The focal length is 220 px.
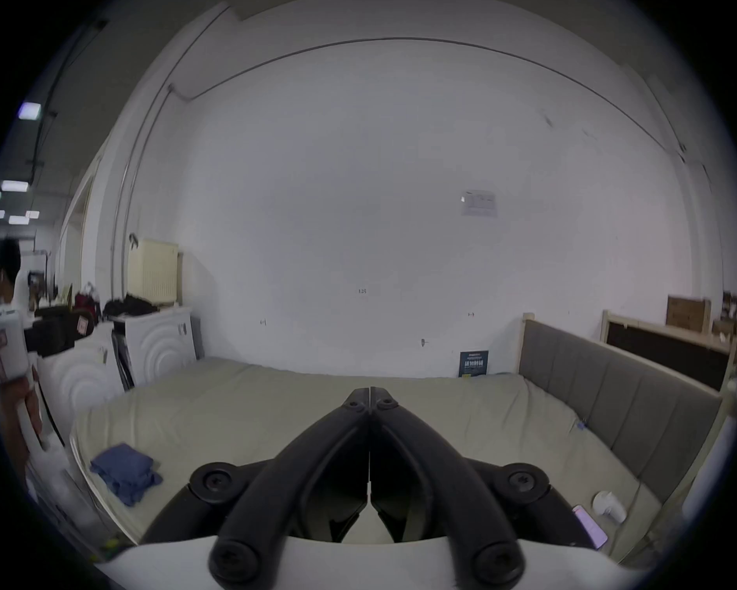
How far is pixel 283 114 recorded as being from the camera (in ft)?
3.98

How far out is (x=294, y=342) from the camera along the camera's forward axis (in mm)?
1285

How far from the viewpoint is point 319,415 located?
0.77 metres

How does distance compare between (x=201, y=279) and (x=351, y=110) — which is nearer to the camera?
(x=351, y=110)

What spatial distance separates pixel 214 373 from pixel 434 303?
4.332 feet

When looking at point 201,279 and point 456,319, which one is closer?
point 456,319

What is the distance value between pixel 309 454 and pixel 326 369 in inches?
50.91

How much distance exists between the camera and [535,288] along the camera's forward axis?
1.08m

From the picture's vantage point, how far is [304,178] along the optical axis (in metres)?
1.22

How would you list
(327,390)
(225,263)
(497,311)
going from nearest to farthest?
(327,390), (497,311), (225,263)

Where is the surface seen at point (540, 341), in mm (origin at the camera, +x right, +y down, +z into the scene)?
(833, 225, 850)

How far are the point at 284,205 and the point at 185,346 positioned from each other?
118.1 cm

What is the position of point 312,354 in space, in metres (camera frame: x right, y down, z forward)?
(-0.338, 0.358, 1.274)

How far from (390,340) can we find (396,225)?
2.099ft

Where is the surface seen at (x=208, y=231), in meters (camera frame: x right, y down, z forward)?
(-1.191, -0.474, 1.339)

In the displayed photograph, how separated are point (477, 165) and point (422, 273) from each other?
75.4 cm

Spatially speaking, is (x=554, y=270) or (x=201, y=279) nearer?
(x=554, y=270)

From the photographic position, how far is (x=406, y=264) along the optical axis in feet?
3.86

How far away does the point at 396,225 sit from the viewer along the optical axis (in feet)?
3.84

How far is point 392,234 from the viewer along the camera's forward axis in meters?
1.18

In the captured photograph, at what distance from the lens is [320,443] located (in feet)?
0.21

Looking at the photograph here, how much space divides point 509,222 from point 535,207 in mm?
244

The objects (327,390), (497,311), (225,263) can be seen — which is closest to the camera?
(327,390)
